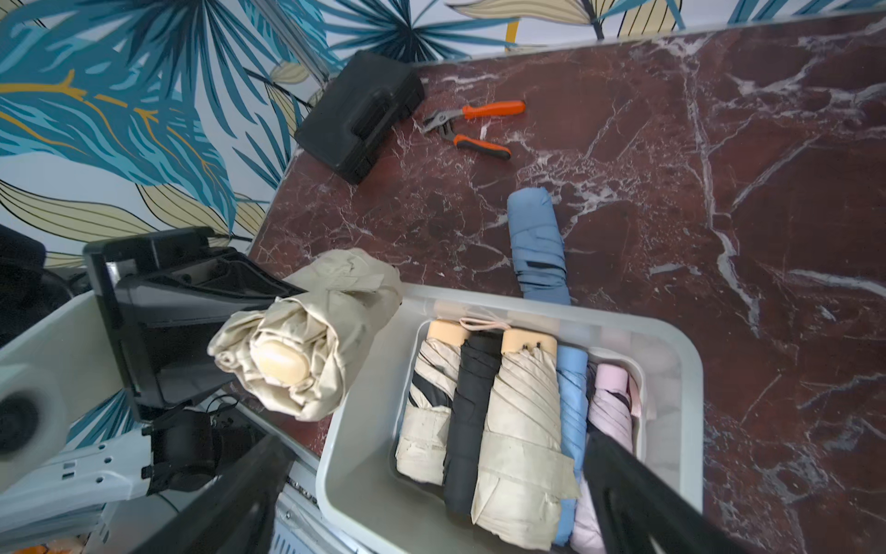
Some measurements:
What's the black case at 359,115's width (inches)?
Roughly 9 in.

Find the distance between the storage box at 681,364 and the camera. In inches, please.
Roughly 9 in.

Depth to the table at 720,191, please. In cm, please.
Roughly 37 cm.

